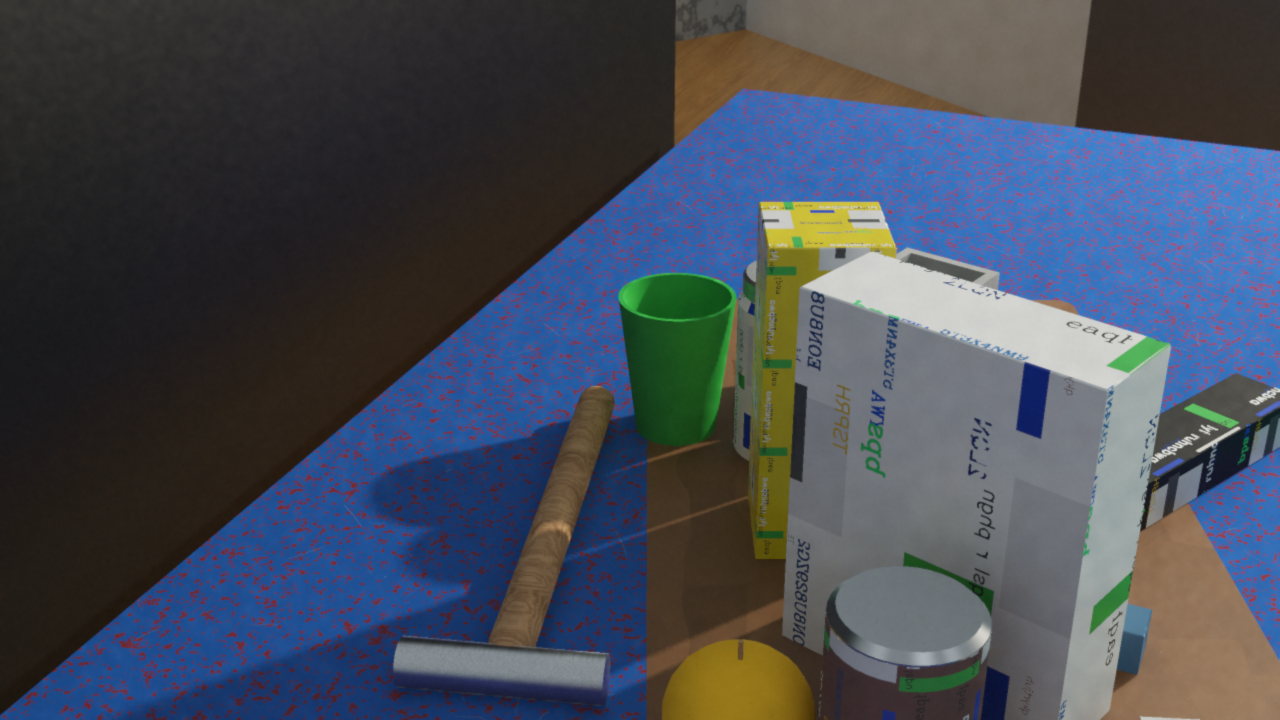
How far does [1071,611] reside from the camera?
73.0 centimetres

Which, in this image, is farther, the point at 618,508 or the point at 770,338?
the point at 618,508

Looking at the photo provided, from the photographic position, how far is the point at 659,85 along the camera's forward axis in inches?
70.66

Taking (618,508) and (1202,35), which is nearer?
(618,508)

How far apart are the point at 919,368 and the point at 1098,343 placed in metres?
0.08

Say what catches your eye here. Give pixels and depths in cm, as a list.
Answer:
- hammer [527, 597]: 86.1 cm

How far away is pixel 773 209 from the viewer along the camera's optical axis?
2.950 ft

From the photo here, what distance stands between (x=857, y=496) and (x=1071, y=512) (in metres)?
0.12

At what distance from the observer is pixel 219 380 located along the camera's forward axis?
3.584 ft

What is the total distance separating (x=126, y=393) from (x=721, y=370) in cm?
38.5

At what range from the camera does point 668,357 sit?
3.353 feet

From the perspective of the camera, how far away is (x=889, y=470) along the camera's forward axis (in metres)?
0.78

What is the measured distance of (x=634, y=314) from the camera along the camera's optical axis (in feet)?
3.34

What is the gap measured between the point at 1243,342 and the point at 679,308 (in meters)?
0.45

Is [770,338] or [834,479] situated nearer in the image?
[834,479]

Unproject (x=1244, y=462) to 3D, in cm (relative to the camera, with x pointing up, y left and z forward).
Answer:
(-6.7, -39.6, 103.0)

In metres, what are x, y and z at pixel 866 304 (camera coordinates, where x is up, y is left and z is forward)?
(0.027, -0.109, 0.757)

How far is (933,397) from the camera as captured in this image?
0.74 metres
